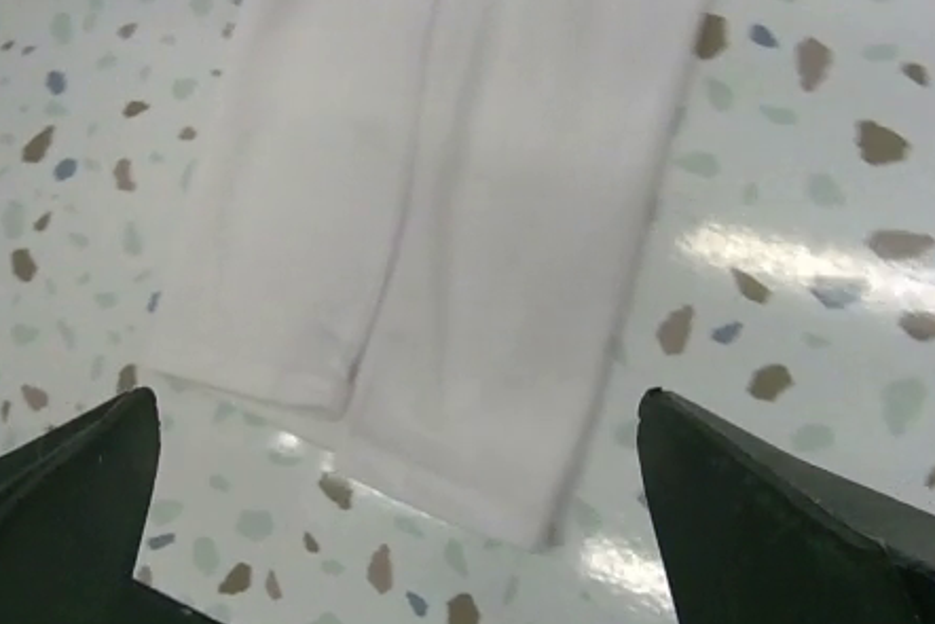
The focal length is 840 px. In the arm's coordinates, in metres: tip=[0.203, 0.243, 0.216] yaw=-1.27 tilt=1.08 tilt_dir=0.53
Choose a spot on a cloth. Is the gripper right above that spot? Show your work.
Cloth: at (417, 214)
Spot straight below the gripper: (597, 429)
Offset right in the picture ~ -0.075 m
Offset up in the picture ~ 0.095 m
Picture right, in the arm's axes = (cos(yaw), sin(yaw)) = (cos(-1.27), sin(-1.27)) = (0.296, -0.955)
Picture up, in the arm's axes = (-sin(yaw), cos(yaw)) = (0.955, 0.296)
Move = offset right * picture right + offset up * picture up = -0.075 * (0.296, -0.955) + 0.095 * (0.955, 0.296) = (0.069, 0.100) m
Goal = tip + move = (0.203, 0.243) + (0.069, 0.100) = (0.272, 0.343) m
Distance to move = sqrt(0.069**2 + 0.100**2) = 0.121 m
Lined up (within 0.02 m)? 0.121 >= 0.02, so no
